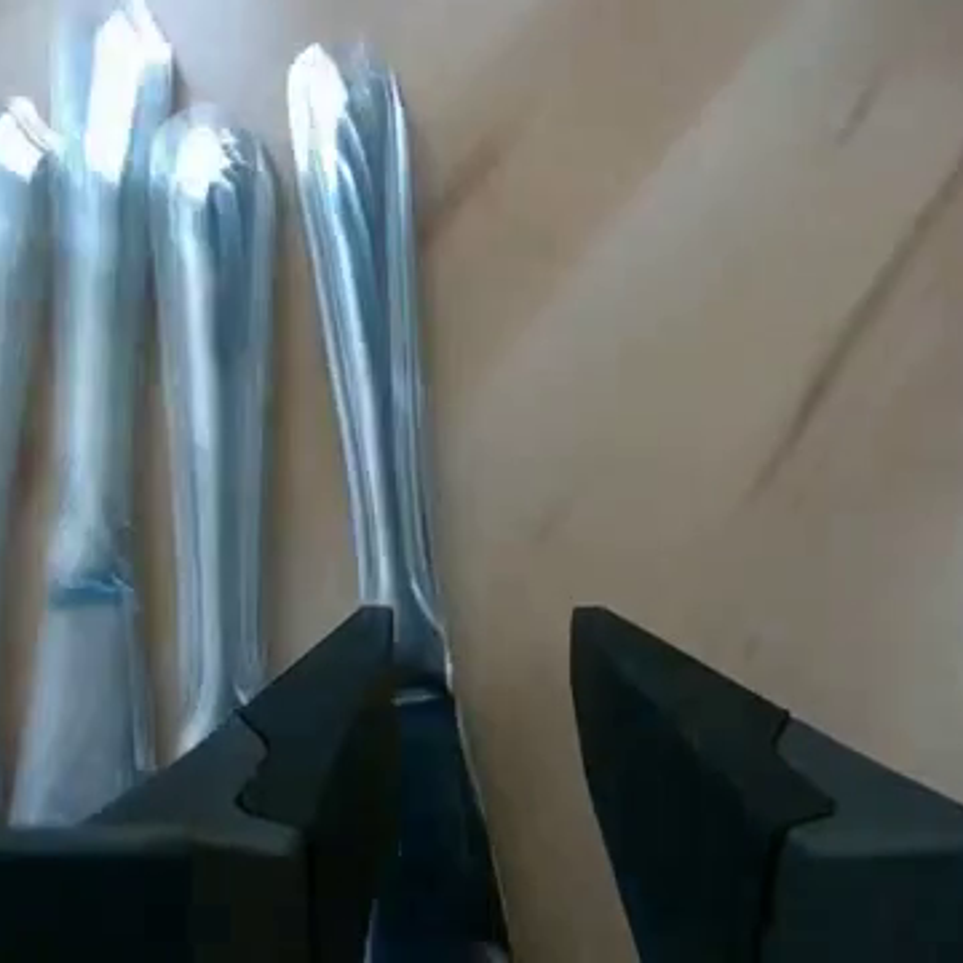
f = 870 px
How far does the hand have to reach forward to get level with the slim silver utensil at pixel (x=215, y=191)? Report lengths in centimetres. 5.1 centimetres
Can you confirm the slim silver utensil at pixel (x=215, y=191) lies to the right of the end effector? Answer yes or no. No
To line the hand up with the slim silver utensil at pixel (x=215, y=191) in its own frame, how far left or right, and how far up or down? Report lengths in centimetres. Left 4.1 centimetres, up 5.3 centimetres
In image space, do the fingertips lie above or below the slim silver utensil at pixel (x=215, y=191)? Below
